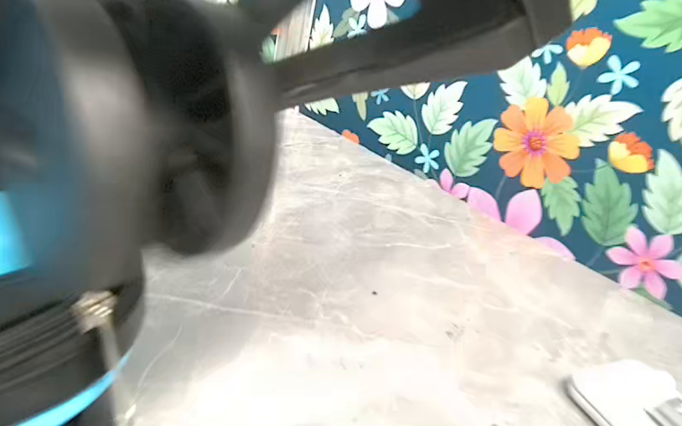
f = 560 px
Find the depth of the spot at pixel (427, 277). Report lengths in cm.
Maybe 46.5 cm.
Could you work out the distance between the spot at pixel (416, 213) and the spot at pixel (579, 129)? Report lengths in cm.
I get 16.9 cm.
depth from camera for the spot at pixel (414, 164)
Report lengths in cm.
It's roughly 68.0 cm from the lens.
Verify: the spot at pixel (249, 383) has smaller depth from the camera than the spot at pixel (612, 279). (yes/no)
yes
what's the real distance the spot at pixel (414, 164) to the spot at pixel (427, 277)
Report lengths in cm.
Best guess: 23.9 cm.
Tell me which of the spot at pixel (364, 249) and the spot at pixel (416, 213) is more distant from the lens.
It would be the spot at pixel (416, 213).
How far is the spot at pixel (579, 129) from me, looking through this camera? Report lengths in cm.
I'd say 53.5 cm.
